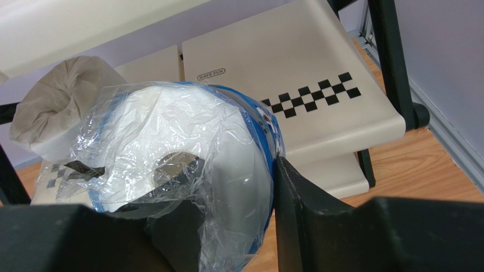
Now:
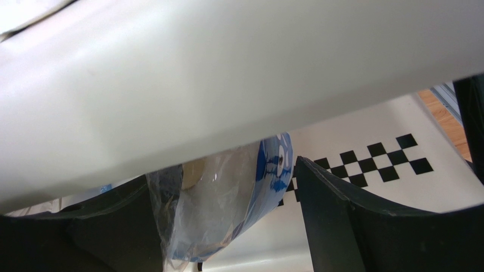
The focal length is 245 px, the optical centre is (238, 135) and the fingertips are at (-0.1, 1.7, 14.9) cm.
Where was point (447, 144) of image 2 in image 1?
[371, 78]
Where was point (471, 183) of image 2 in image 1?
[385, 102]
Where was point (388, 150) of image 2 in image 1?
[332, 84]
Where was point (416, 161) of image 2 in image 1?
[351, 90]
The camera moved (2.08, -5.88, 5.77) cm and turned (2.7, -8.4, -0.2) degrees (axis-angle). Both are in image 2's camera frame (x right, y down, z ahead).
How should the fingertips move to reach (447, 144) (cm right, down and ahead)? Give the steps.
In image 1: (371, 78)
Lens distortion: small
Without the rotation = (371, 78) rotated by (-2.7, 8.4, 0.2) degrees = (420, 86)
Shift in y = 86 - 144 = -58 px
Pixels from centre = 86 - 135 = -49 px
Depth = (focal length * move down - pixels from centre * move ahead) / shift = (245 * (-5.88) - (-49) * 5.77) / (-58) = (-1440.6 - (-282.73)) / (-58) = -1157.87 / (-58) = 20.0 cm
Right of the camera ≈ 17.3 cm
Down from the camera ≈ 0.8 cm
From the fingertips = (right, down, depth) - fingertips = (17.3, 0.8, 20.0) - (-0.1, 1.7, 14.9) = (17.4, -0.9, 5.1) cm
Between the fingers? no
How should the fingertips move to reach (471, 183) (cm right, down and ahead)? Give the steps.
In image 1: (385, 102)
Lens distortion: small
Without the rotation = (385, 102) rotated by (-2.7, 8.4, 0.2) degrees = (438, 111)
Shift in y = 111 - 183 = -72 px
Pixels from centre = 111 - 135 = -24 px
Depth = (focal length * move down - pixels from centre * move ahead) / shift = (245 * (-5.88) - (-24) * 5.77) / (-72) = (-1440.6 - (-138.48)) / (-72) = -1302.12 / (-72) = 18.1 cm
Right of the camera ≈ 17.4 cm
Down from the camera ≈ 3.6 cm
From the fingertips = (right, down, depth) - fingertips = (17.4, 3.6, 18.1) - (-0.1, 1.7, 14.9) = (17.5, 1.9, 3.2) cm
Between the fingers? no
